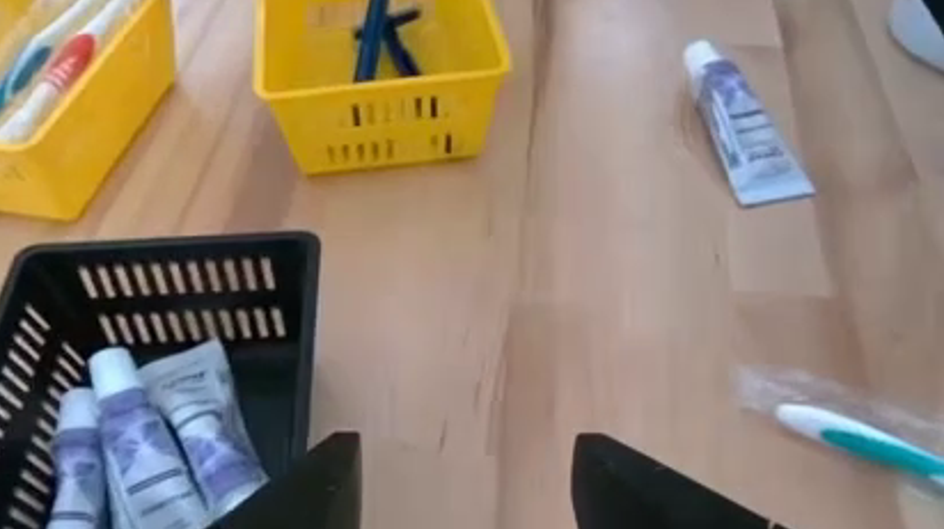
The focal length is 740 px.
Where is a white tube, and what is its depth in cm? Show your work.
Position in the image: (738, 129)
Edge pixels: (711, 144), (766, 110)
Size in pixels = √((766 − 711)² + (144 − 110)²) = 65 px
True size ≈ 3.1 cm
Depth = focal length × true size / size in pixels = 740 × 3.1 / 65 = 35.3 cm
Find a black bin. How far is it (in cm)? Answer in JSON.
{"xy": [10, 420], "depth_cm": 25.0}
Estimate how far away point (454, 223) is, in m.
0.35
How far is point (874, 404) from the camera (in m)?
0.28
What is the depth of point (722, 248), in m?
0.33
